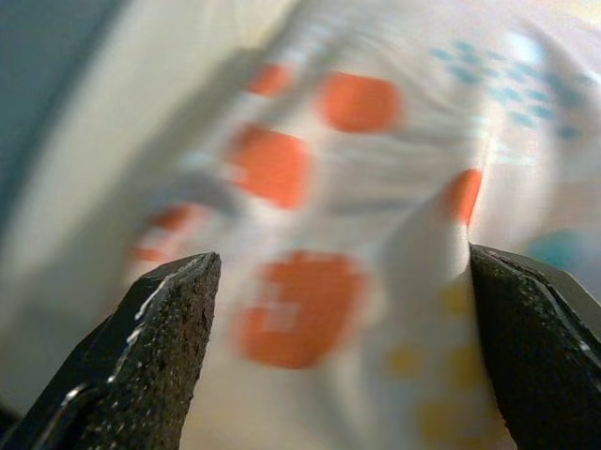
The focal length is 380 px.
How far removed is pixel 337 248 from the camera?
114 millimetres

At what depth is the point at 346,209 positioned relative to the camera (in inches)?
4.94

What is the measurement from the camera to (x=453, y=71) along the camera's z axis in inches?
5.51

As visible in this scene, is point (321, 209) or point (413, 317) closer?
point (413, 317)

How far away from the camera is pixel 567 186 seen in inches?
4.68

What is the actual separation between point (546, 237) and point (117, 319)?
0.371ft

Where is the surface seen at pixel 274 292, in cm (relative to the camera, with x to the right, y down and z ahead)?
(-0.8, 2.0, 11.2)

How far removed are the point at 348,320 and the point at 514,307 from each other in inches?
1.54

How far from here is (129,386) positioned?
6.1 cm

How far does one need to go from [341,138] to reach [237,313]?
7.4cm

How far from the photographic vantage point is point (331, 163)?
135 mm

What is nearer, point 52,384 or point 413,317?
point 52,384

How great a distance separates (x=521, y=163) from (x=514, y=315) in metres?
0.06

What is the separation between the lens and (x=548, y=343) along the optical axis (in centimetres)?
6.8

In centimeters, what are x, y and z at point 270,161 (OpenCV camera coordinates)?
(-1.2, -2.3, 13.8)

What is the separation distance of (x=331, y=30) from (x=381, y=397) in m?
0.14

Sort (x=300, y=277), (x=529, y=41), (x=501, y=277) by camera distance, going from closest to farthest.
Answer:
(x=501, y=277) → (x=300, y=277) → (x=529, y=41)

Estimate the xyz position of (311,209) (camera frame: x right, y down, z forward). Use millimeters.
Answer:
(3, -5, 131)

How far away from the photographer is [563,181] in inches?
4.71

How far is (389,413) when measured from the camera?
9.2 cm

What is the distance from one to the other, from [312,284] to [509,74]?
109 millimetres

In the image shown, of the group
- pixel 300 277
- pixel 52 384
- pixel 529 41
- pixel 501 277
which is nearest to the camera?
pixel 52 384
